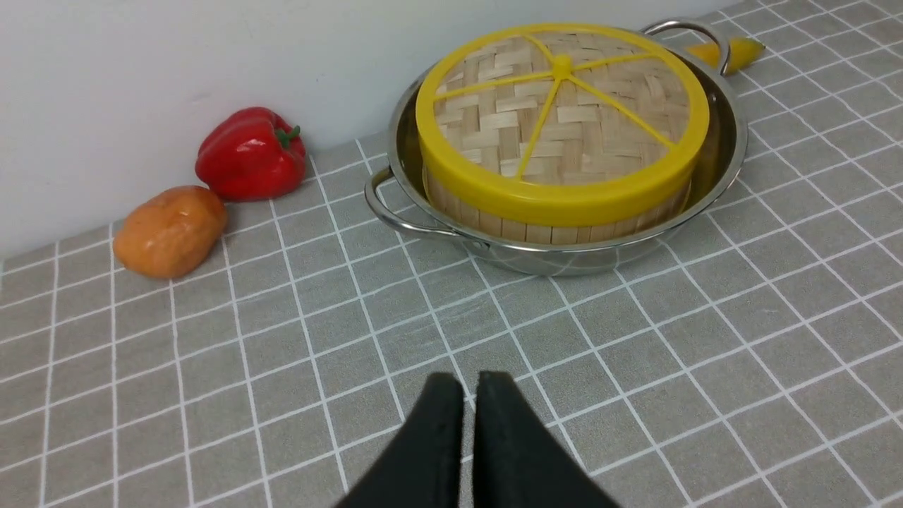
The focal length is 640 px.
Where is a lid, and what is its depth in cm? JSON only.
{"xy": [562, 106], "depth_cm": 45.7}
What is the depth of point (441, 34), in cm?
60.7
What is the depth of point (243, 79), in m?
0.56
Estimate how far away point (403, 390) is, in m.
0.44
